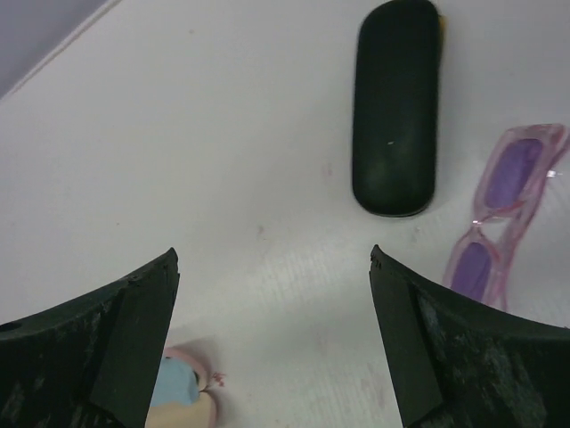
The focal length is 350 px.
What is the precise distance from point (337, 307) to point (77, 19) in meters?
0.514

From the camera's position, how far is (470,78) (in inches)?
10.13

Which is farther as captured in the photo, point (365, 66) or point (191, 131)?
point (191, 131)

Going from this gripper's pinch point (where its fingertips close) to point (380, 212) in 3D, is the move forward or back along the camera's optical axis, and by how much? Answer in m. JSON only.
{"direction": "forward", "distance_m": 0.109}

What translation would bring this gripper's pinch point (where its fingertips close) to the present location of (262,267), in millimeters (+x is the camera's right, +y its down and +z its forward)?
(-17, 28, 177)

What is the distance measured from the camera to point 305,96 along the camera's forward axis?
316 mm

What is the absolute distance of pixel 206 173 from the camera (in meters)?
0.360

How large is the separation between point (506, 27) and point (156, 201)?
35.5cm

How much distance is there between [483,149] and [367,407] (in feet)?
0.710

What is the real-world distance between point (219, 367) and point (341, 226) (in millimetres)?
184

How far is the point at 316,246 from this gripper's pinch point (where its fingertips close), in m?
0.158

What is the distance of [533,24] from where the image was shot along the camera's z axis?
0.794ft

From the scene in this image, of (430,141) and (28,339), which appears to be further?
(430,141)

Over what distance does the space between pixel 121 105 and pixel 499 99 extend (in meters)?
0.399

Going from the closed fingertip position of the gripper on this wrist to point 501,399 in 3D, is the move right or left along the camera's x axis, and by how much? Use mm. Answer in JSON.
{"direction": "right", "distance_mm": 44}

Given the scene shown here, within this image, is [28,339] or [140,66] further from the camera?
[140,66]

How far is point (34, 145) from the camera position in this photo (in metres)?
0.502

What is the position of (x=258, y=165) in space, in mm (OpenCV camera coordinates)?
(-27, -48, 333)

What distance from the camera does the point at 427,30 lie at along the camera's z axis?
23.9cm

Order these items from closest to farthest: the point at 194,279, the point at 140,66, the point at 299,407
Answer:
1. the point at 299,407
2. the point at 194,279
3. the point at 140,66

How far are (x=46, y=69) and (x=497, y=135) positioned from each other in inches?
22.81

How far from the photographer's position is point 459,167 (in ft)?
0.846

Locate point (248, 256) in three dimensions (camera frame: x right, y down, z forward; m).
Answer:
(-0.037, 0.038, 0.333)

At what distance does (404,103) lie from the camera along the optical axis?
9.46 inches

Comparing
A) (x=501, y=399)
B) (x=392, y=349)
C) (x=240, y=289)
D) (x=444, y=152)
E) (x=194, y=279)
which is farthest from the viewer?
(x=194, y=279)

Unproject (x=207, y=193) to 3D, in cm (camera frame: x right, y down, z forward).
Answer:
(-8.1, -2.2, 35.8)

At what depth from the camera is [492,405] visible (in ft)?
0.211
